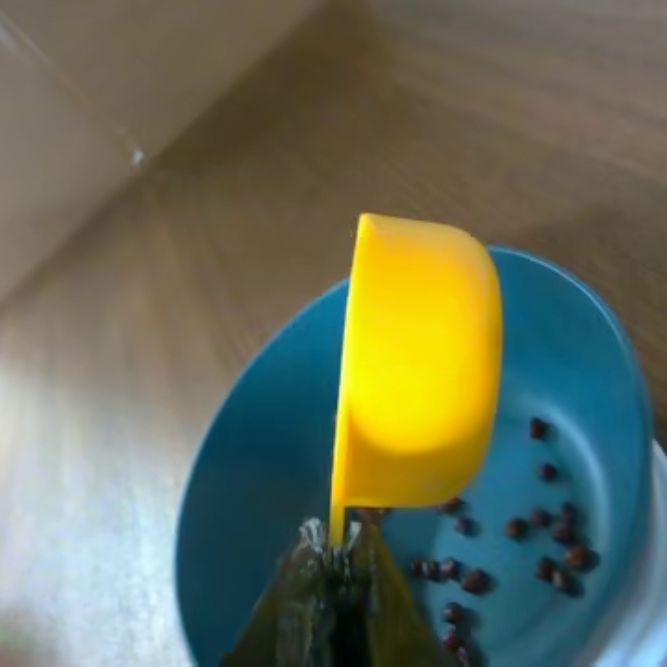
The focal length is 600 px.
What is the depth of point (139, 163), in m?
0.881
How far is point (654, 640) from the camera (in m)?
0.187
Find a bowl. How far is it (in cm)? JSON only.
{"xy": [571, 380], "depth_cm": 21.1}
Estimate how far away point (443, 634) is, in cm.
20.6
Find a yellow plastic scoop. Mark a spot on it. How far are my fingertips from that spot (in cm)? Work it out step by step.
Where the fingertips would meet: at (345, 553), depth ≈ 9.5 cm
Yellow plastic scoop: at (419, 367), depth ≈ 9.8 cm
Forward = object depth - fingertip depth = 9.8 - 9.5 = 0.3 cm
Right of the fingertips ≈ 1.2 cm
Down from the fingertips ≈ -2.9 cm
Straight-line distance = √(forward² + right² + down²) = √(0.3² + 1.2² + (-2.9)²) = 3.2 cm
